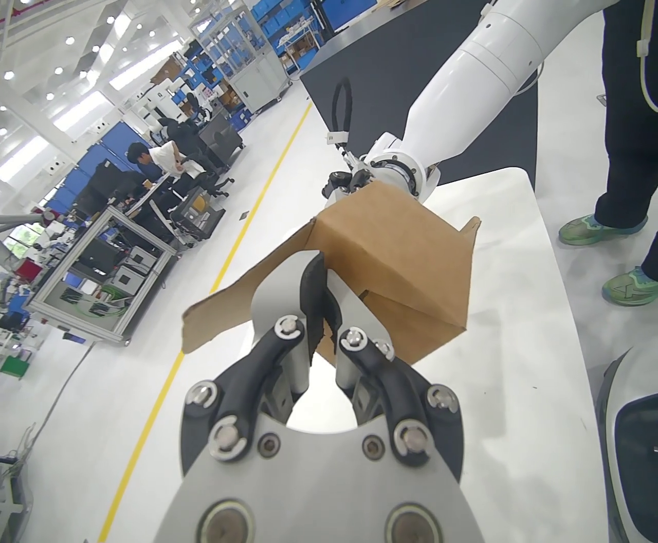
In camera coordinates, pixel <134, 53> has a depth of 5.06 m.
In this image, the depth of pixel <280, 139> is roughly 3.57 m.
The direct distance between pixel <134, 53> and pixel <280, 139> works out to 4.95 m.
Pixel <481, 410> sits 0.29 m from the camera.
